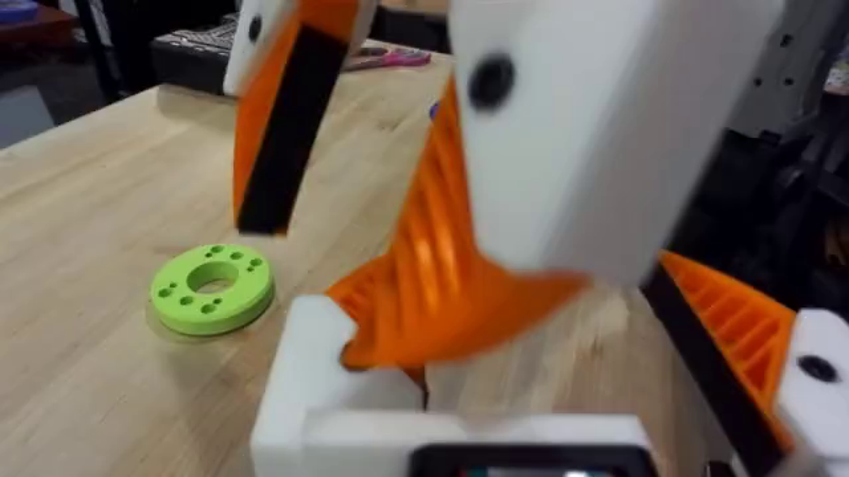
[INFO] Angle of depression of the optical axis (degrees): 37
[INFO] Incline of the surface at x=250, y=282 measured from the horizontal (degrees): 1
